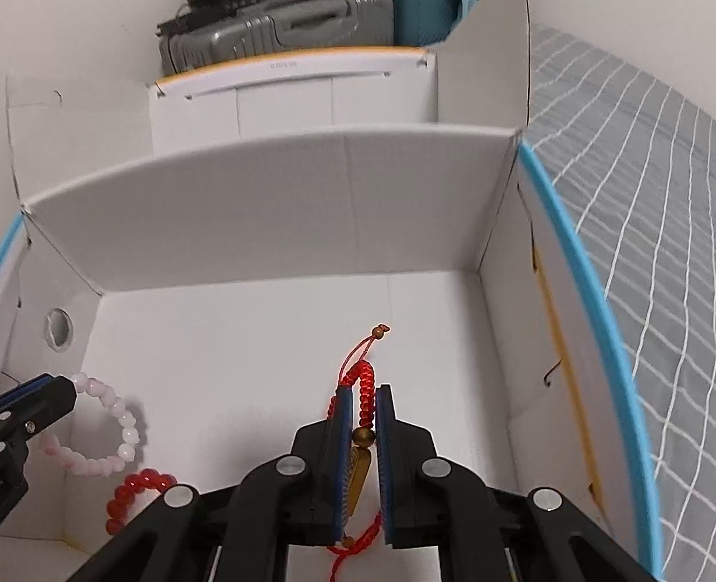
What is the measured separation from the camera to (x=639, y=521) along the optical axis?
69mm

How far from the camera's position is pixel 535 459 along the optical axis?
0.156 metres

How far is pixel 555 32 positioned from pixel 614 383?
1116mm

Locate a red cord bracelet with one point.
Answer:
(362, 390)

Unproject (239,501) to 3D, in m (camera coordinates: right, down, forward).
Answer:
(-0.025, 0.044, 0.063)

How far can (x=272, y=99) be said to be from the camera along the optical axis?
0.356 meters

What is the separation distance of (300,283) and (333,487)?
0.198 metres

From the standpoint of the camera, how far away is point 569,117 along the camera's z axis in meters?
0.493

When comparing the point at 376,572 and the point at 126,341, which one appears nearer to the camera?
the point at 376,572

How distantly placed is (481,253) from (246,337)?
0.574 ft

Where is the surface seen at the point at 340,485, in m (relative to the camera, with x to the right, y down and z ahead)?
(-0.004, 0.045, 0.074)

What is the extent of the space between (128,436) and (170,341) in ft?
0.266

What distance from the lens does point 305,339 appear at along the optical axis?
9.29 inches

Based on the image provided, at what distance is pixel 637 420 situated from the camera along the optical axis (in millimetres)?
84

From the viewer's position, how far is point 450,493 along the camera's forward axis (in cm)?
6.7

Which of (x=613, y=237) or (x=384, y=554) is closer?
(x=384, y=554)

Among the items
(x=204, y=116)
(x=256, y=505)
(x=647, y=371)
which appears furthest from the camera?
(x=204, y=116)

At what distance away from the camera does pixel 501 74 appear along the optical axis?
0.598ft

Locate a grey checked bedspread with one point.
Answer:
(708, 279)
